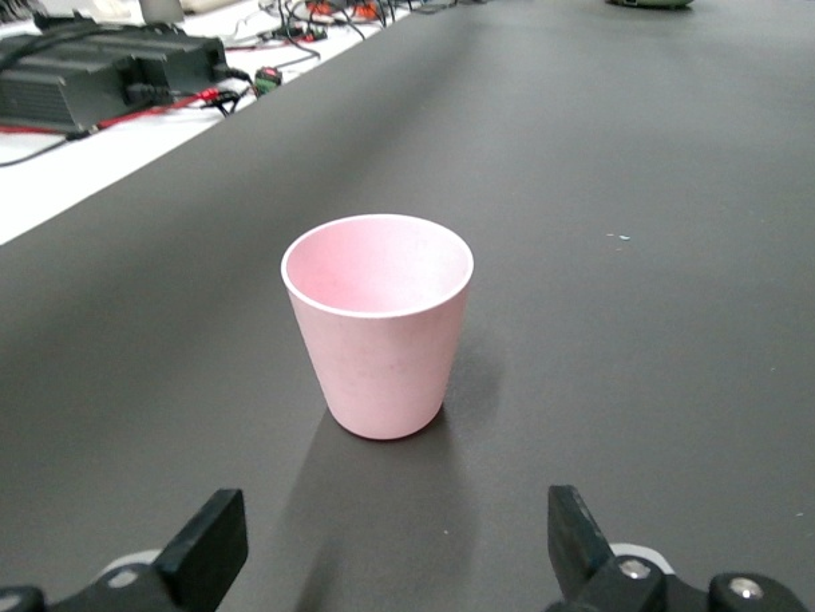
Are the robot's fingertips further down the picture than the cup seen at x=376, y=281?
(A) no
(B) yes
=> (B)
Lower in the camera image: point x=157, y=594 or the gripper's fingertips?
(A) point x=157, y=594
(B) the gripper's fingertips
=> (A)
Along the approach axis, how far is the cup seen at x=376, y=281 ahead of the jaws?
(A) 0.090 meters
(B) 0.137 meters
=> (A)
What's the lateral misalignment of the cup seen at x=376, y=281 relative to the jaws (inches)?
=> Left by 0.6 inches.
